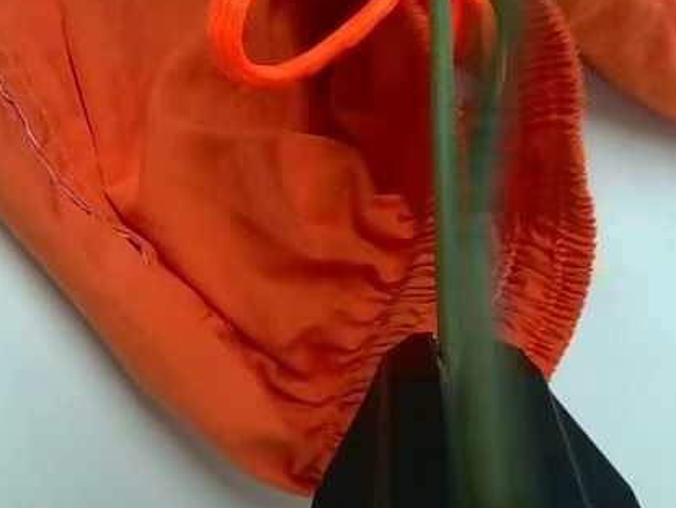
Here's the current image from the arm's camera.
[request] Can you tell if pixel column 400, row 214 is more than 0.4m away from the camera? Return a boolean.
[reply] False
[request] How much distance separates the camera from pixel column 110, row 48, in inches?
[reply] About 6.0in.
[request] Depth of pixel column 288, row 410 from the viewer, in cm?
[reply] I'd estimate 12.2cm.
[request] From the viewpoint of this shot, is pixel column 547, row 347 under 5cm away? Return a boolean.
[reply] False
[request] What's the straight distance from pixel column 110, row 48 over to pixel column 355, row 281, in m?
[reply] They're about 0.078m apart.
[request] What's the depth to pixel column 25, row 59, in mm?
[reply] The camera is 143mm from pixel column 25, row 59.
